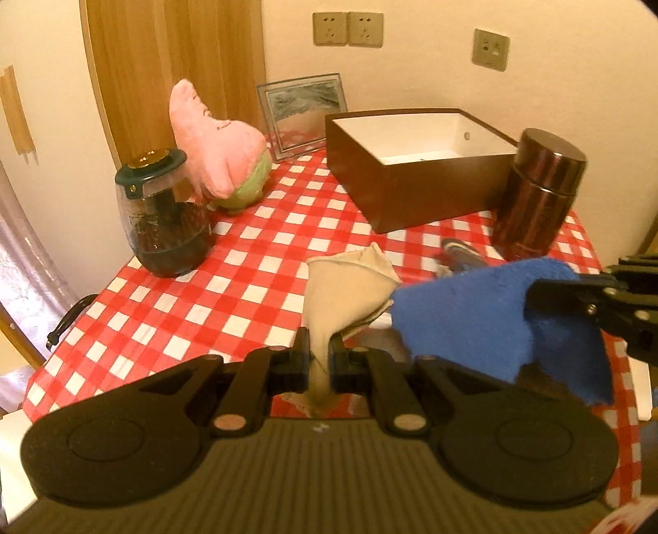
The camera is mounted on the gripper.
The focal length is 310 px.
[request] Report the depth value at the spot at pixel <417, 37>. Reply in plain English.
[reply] About 0.540m.
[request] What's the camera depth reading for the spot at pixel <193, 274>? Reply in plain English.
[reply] The spot at pixel <193, 274> sits about 0.413m away.
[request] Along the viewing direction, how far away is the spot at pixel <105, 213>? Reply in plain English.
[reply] It's 0.505m away.
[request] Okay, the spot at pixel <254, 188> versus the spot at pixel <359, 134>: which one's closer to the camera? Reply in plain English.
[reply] The spot at pixel <254, 188> is closer.
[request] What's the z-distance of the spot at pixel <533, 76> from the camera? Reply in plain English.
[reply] About 0.491m.
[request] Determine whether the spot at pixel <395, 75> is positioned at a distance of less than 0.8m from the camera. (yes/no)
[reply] Yes.
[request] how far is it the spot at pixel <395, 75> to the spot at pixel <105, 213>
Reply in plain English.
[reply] About 0.717m apart.
